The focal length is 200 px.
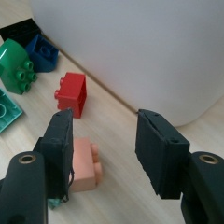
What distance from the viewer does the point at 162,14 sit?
0.123 m

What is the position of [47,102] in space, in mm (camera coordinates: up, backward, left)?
(10, -210, 69)

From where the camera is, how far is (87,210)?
153 mm

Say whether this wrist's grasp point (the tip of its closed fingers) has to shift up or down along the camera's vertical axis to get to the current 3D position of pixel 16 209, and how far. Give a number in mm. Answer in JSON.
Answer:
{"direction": "down", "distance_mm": 17}

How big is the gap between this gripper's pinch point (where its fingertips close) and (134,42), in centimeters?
7.1

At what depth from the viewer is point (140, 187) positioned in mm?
166

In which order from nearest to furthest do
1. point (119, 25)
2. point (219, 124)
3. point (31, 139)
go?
point (119, 25) < point (31, 139) < point (219, 124)

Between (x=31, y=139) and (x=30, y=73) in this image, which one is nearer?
(x=31, y=139)

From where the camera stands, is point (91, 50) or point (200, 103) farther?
point (91, 50)

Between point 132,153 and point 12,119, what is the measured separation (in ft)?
0.382

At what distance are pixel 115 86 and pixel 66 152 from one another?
135 millimetres

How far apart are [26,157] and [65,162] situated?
0.046ft

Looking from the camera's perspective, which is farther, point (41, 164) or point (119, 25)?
point (119, 25)

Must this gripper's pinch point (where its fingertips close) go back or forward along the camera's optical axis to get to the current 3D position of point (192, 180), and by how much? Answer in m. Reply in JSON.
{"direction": "back", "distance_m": 0.045}

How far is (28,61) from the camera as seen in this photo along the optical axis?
0.203 metres

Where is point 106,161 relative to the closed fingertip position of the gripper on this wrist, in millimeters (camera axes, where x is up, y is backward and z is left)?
(-36, -64, 0)

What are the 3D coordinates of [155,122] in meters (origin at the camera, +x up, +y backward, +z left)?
(-0.005, -0.088, -0.018)

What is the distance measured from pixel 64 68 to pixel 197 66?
6.06 inches

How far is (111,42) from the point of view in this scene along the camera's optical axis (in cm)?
16.7

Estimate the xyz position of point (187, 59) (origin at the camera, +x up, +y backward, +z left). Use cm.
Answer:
(3.3, -13.3, -4.6)

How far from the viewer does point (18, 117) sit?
19.6 cm

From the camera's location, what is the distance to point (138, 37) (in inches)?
5.69

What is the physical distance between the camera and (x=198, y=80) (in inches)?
5.63

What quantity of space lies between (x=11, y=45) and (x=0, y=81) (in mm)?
55

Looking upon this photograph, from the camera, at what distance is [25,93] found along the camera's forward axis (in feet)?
0.705

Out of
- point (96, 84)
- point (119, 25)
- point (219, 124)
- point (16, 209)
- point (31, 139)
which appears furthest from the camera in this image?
point (96, 84)

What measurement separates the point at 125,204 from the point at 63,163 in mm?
104
